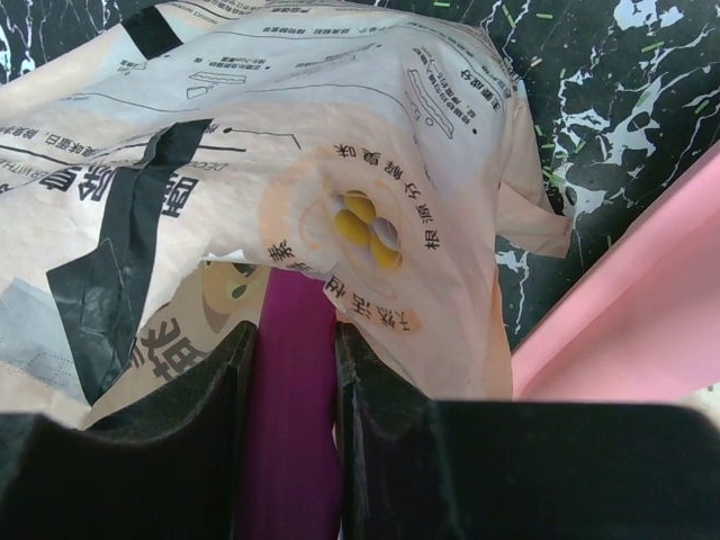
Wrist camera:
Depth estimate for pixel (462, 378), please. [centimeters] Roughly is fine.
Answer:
13
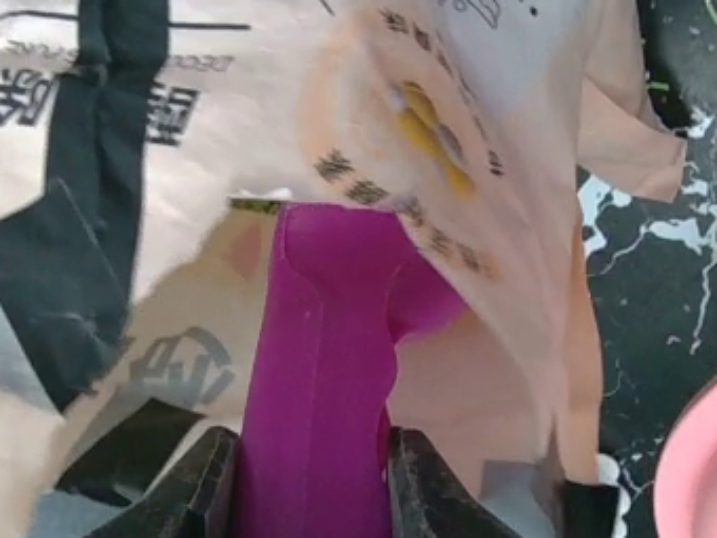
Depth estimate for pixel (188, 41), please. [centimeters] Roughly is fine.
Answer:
15
